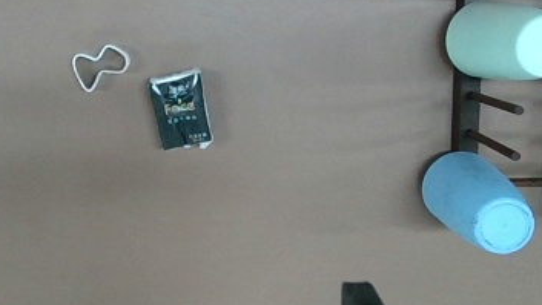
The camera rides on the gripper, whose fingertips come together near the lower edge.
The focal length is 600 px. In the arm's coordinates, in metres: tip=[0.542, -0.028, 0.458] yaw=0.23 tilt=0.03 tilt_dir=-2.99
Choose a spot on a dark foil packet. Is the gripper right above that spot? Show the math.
Dark foil packet: at (180, 109)
Going straight down, the gripper lands at: (203, 86)
Offset right in the image ≈ -0.022 m
Offset up in the image ≈ -0.019 m
Image right, in the arm's axes = (cos(yaw), sin(yaw)) = (cos(0.23), sin(0.23)) = (0.974, 0.228)
Image up, in the arm's axes = (-sin(yaw), cos(yaw)) = (-0.228, 0.974)
Move = offset right * image right + offset up * image up = -0.022 * (0.974, 0.228) + (-0.019) * (-0.228, 0.974) = (-0.017, -0.024) m
Goal = tip + move = (0.542, -0.028) + (-0.017, -0.024) = (0.525, -0.052) m
Distance to move = sqrt((-0.017)^2 + (-0.024)^2) = 0.029 m
Lined up (within 0.02 m)? 0.029 >= 0.02, so no
